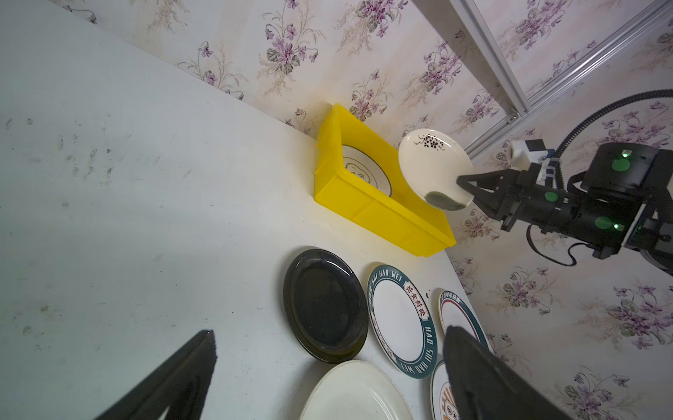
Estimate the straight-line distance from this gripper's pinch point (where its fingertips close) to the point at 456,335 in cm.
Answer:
4.8

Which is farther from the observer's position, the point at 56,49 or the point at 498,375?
the point at 56,49

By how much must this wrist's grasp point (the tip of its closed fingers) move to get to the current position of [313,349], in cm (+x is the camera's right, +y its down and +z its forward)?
(-2.2, 11.0, 19.2)

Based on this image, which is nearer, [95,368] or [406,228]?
[95,368]

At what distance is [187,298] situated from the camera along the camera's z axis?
0.249 m

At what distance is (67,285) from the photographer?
0.200 meters

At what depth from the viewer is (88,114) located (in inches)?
11.21

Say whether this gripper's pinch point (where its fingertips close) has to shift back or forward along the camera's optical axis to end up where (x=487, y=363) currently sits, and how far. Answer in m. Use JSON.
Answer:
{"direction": "back", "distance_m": 0.022}

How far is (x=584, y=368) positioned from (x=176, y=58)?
3.517 ft

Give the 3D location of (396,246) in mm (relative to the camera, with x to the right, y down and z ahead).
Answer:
(157, 90, 578)

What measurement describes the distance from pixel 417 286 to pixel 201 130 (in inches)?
20.60

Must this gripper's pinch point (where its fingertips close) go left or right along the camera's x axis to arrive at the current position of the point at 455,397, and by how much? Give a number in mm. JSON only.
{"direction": "right", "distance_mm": 47}

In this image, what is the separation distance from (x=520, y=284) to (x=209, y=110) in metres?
0.870

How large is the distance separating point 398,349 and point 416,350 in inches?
1.93

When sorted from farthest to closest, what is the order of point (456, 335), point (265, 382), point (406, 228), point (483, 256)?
point (483, 256) > point (406, 228) > point (265, 382) > point (456, 335)

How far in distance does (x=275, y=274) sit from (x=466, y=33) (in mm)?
646

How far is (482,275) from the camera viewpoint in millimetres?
739

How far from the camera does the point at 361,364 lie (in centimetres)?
30.3

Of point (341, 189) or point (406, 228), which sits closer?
point (341, 189)

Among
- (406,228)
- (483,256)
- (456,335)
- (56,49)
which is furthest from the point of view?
(483,256)

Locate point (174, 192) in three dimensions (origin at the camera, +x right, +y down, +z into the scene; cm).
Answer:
(-20.1, -1.7, 30.1)

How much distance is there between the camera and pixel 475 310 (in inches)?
28.84

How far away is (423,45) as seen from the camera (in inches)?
21.65

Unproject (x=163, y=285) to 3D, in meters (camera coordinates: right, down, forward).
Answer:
(-0.173, 0.075, 0.242)

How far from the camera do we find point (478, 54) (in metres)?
0.589

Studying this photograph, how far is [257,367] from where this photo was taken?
0.838ft

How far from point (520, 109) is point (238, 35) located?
0.768m
